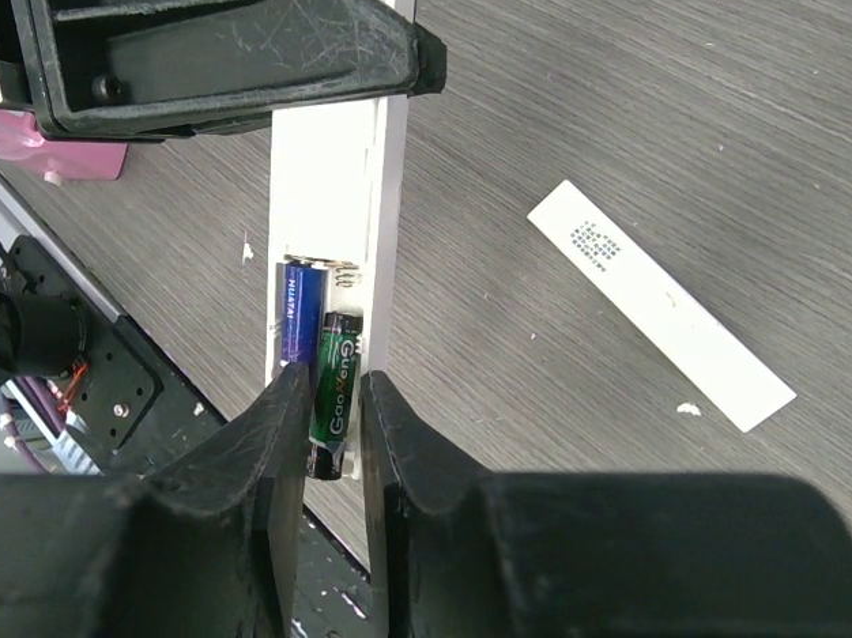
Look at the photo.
Q: In the camera's frame, what displacement brings the green battery at pixel (339, 344) to where the white strip at pixel (663, 305) is? Give left/right, up/down and forward/back.
A: 0.162m to the right, 0.012m up, 0.147m forward
Q: So if the green battery at pixel (339, 344) were to go to where the purple-blue battery at pixel (302, 313) is, what's that move in the camera's left/right, up/down and forward/back?
A: 0.009m to the left, 0.008m up, 0.002m forward
Q: The white strip wider than 0.05m? Write 1 for yes and 0 for no.
A: 0
